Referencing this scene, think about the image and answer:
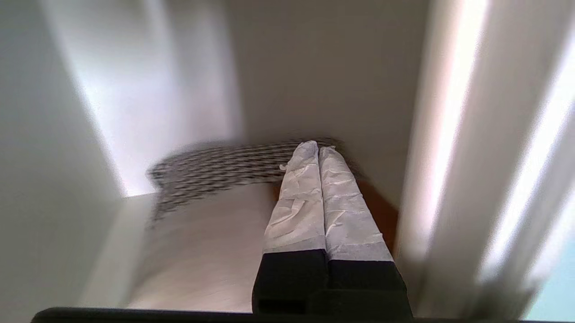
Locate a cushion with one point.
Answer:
[215, 170]

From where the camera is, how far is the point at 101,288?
1.428 feet

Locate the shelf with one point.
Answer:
[112,250]
